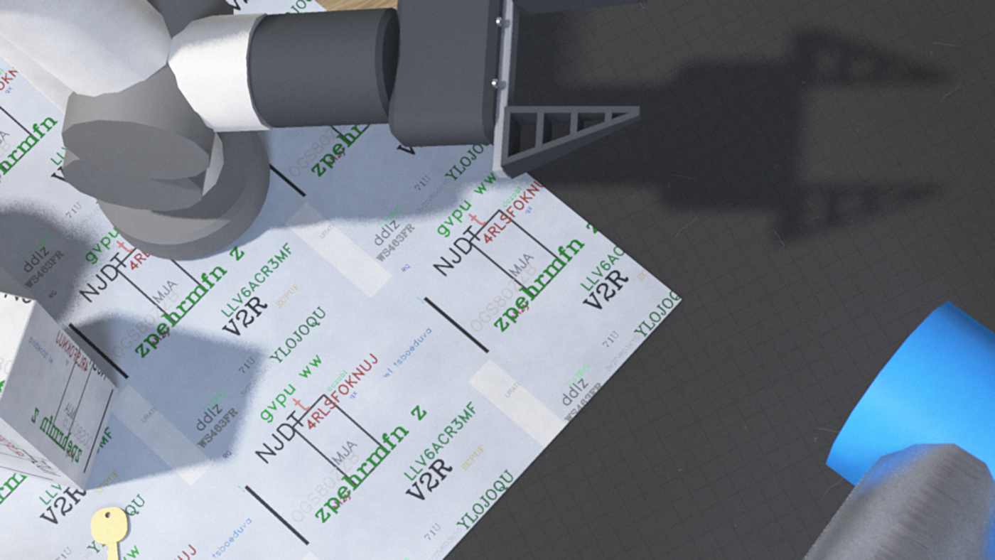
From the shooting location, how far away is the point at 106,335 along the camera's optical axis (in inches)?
53.35

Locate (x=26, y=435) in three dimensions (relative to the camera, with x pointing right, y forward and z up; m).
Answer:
(-0.258, 1.217, -0.085)

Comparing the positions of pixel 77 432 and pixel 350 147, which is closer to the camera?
pixel 77 432

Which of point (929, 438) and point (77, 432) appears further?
point (77, 432)

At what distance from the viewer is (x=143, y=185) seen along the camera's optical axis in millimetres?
1273

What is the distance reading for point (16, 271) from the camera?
1.376 meters

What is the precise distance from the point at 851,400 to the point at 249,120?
38.9 centimetres

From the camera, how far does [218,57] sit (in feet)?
3.830

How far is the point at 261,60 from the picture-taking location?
1.161 metres

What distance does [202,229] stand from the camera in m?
1.334

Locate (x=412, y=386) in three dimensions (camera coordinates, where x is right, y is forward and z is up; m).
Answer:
(-0.051, 1.322, -0.063)

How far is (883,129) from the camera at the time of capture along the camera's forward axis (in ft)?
4.419

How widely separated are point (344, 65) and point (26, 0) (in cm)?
16.5

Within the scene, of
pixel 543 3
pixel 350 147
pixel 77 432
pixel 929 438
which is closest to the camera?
pixel 929 438

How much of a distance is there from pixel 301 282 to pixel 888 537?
0.571 m

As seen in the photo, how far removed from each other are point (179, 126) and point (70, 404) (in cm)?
19.7

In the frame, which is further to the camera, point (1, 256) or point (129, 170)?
point (1, 256)

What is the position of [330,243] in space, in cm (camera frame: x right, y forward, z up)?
(-10.2, 136.0, 2.2)

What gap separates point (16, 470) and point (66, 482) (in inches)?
1.30

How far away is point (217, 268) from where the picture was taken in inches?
53.62

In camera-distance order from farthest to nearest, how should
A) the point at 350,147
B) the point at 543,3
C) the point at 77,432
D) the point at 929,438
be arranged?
the point at 350,147, the point at 77,432, the point at 543,3, the point at 929,438

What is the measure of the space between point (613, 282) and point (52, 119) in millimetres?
376

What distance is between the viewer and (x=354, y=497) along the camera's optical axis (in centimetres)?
130.3
